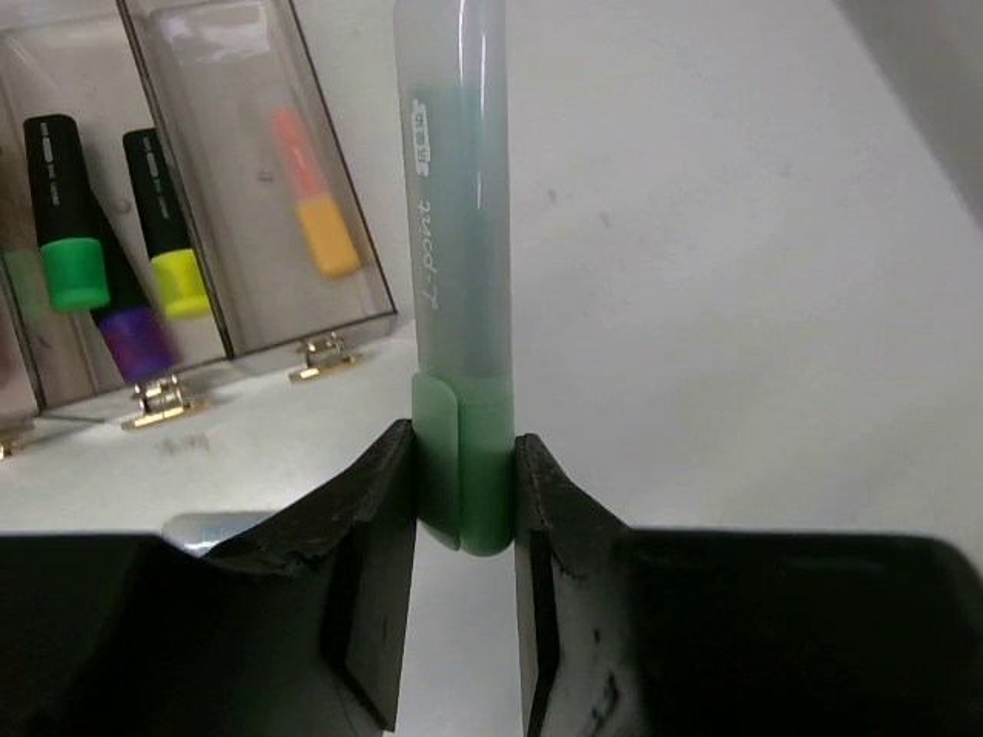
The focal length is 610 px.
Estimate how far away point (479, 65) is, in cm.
10.5
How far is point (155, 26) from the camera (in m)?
0.342
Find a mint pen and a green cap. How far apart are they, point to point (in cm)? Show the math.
Mint pen: pixel (449, 39), depth ≈ 10.3 cm
Green cap: pixel (72, 260), depth ≈ 28.9 cm
Difference across the image ≈ 19.5 cm
Depth difference = 28.9 - 10.3 = 18.6 cm
Distance = √(difference across the image² + depth difference²) = √(19.5² + 18.6²) = 26.9 cm
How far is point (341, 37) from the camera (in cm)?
36.7
